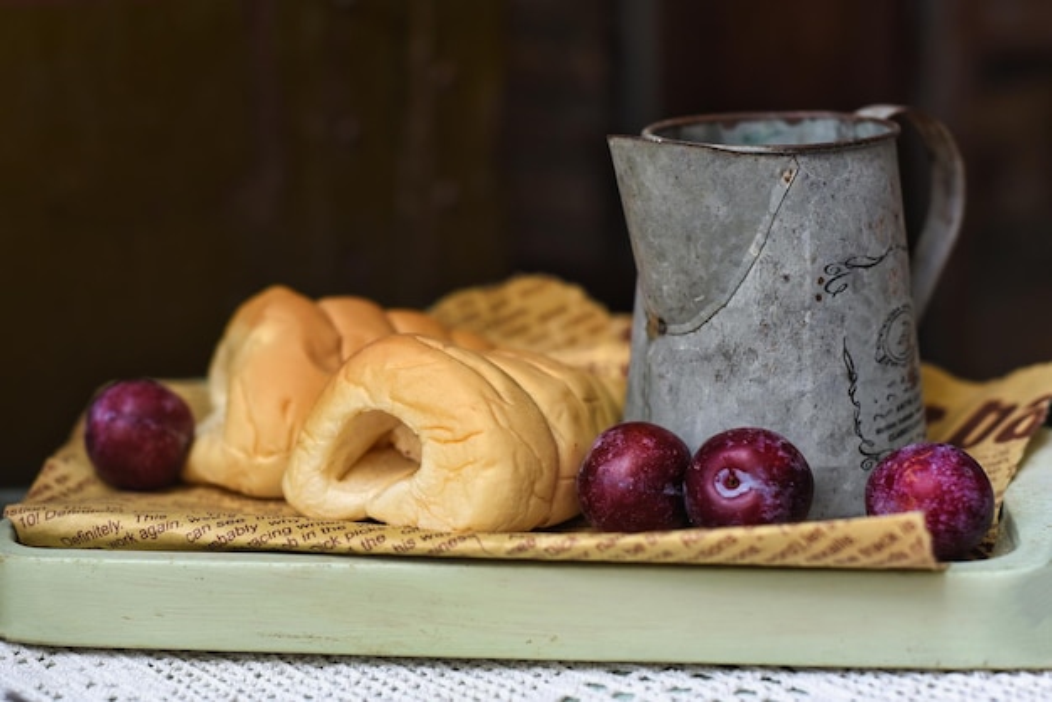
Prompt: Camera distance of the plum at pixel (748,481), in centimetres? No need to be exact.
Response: 77 centimetres.

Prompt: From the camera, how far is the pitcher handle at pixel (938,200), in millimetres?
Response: 899 millimetres.

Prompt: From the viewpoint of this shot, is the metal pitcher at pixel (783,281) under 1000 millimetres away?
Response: Yes.

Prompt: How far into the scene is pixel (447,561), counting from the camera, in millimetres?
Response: 767 millimetres.

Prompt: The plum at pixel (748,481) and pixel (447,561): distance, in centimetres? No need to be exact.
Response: 11 centimetres.

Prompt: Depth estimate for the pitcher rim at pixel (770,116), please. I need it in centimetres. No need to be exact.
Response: 88 centimetres.

